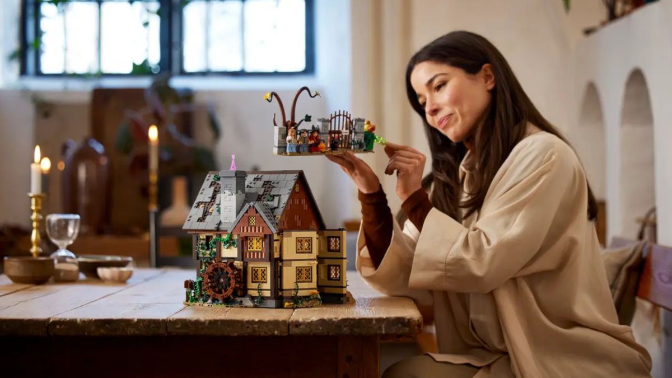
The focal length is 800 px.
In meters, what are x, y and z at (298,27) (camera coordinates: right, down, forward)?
(-0.30, -1.32, 6.56)

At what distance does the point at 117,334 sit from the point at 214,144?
4.53 metres

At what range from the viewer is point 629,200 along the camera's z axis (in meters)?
4.32

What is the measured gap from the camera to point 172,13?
21.3ft

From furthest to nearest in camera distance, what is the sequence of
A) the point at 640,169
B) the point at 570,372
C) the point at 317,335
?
the point at 640,169 → the point at 570,372 → the point at 317,335

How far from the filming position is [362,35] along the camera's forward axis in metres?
5.43

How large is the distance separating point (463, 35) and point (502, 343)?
92 cm

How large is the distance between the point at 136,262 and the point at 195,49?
75.2 inches

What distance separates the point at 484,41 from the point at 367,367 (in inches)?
45.0

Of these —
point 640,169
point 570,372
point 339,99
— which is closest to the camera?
point 570,372

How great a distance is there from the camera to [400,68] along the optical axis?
5.38m

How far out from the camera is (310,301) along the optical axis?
6.25 feet

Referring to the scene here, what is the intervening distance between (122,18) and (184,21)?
51cm

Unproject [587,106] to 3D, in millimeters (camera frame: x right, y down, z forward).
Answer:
(1586, -522, 5059)

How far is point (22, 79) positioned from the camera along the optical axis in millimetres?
6422

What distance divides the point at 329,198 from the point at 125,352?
4.32 meters

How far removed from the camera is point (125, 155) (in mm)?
5934

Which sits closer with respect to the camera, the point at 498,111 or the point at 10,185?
the point at 498,111

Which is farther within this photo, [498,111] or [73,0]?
[73,0]

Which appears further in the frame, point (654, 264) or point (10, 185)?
point (10, 185)

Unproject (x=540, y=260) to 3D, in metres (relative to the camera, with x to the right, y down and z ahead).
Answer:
(0.55, 0.19, 2.17)

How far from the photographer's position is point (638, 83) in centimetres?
424

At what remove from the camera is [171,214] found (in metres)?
5.56
